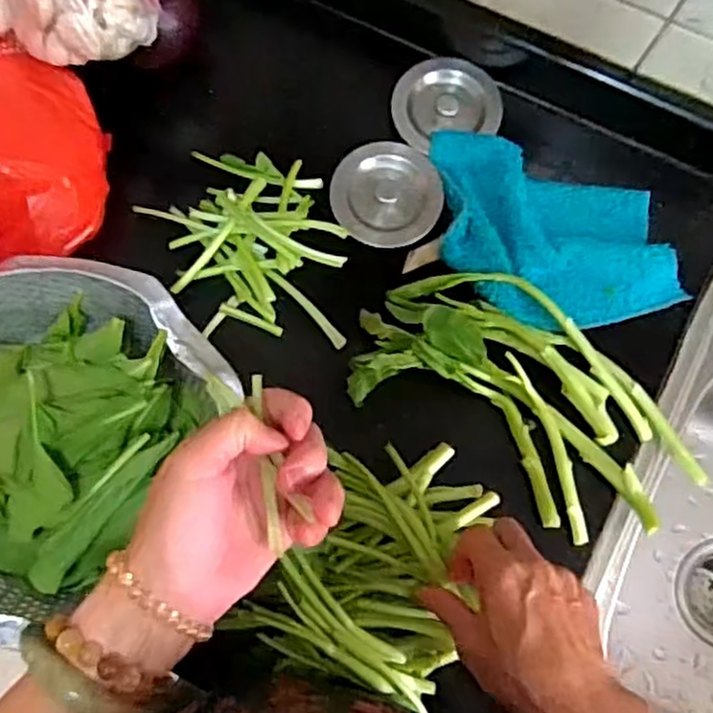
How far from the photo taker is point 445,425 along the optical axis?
0.565 meters

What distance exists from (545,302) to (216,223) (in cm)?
26.2

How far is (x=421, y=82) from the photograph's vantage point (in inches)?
24.47

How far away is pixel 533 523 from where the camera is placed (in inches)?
21.24

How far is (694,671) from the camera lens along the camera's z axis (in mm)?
766

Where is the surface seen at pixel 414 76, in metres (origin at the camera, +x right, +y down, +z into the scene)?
(0.044, -0.227, 0.619)

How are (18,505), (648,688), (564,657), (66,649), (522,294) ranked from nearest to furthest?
(66,649) < (564,657) < (18,505) < (522,294) < (648,688)

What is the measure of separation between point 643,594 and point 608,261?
1.256ft

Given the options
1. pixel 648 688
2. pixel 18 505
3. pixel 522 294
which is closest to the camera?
pixel 18 505

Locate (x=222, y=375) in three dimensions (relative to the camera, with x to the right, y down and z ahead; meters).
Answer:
(-0.088, 0.013, 0.469)

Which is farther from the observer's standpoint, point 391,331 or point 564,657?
point 391,331

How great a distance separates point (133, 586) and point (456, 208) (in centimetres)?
39.2

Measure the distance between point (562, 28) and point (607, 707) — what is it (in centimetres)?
49.0

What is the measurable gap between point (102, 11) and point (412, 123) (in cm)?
26.0

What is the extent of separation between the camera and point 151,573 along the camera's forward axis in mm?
333

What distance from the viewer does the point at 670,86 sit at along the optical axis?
1.963ft

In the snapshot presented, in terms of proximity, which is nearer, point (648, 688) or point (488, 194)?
point (488, 194)

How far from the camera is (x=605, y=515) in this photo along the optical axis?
564 millimetres

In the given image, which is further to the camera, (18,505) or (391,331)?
(391,331)

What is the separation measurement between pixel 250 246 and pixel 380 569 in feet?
0.865

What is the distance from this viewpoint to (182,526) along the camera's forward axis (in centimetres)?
33.4

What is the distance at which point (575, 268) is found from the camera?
595 mm

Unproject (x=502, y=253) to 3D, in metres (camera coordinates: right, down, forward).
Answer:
(0.112, -0.079, 0.590)
